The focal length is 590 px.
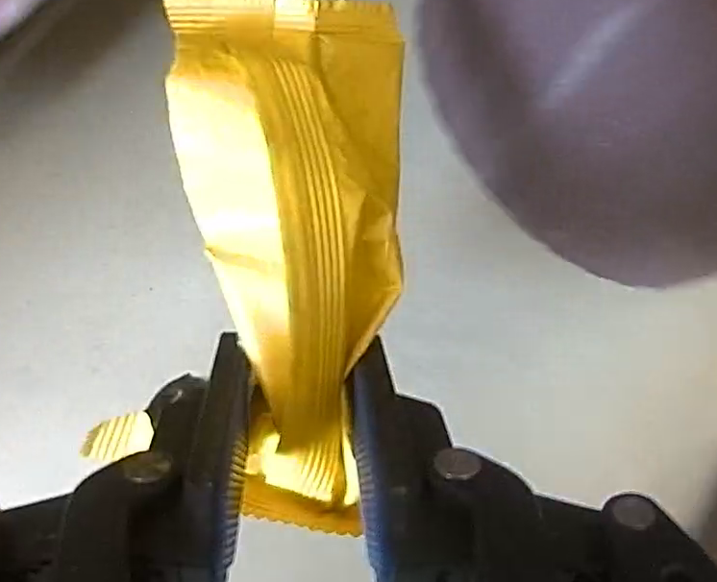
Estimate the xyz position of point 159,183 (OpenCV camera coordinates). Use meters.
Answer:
(-0.070, -0.037, 0.196)

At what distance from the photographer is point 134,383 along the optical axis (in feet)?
0.609

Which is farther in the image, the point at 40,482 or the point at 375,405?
the point at 40,482

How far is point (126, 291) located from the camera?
19.0 cm

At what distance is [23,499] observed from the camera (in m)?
0.169

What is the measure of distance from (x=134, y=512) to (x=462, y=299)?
0.159 metres

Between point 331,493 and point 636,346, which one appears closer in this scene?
point 331,493

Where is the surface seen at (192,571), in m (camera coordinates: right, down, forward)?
(-0.019, 0.036, 0.066)

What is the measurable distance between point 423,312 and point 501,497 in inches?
5.35

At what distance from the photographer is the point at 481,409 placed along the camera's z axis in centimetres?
20.9

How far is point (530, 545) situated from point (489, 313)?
15.2 centimetres

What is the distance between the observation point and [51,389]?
178 millimetres

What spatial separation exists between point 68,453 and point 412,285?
0.131 metres

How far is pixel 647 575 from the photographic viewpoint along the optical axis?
0.060 metres

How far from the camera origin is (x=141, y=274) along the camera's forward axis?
0.192m

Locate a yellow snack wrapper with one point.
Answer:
[296,179]

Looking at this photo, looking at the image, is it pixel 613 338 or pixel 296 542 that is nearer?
pixel 296 542

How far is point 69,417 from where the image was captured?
178mm
